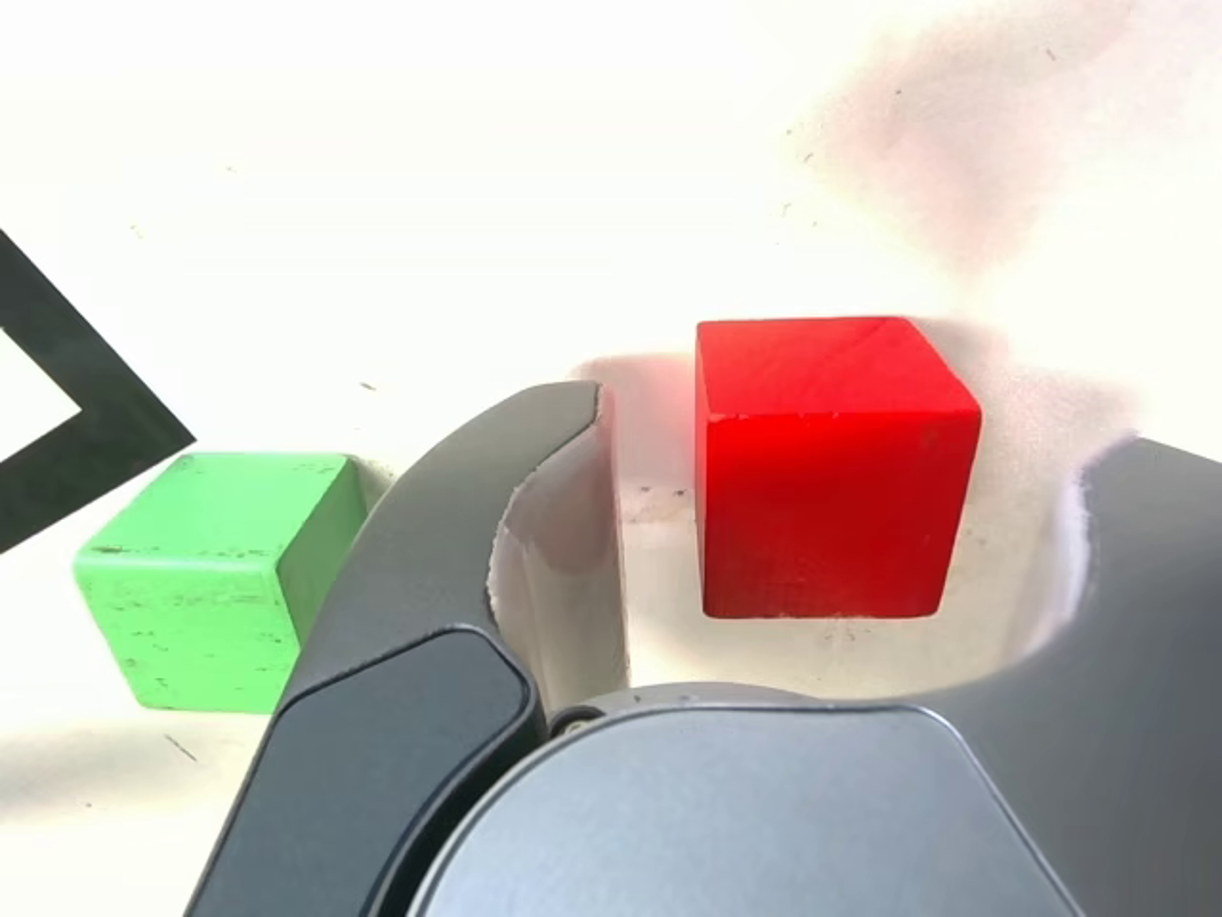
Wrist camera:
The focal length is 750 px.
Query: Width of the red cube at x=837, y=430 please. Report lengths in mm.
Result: 41 mm
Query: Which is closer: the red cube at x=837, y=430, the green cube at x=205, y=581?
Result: the red cube
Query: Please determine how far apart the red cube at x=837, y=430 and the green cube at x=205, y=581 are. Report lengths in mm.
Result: 113 mm
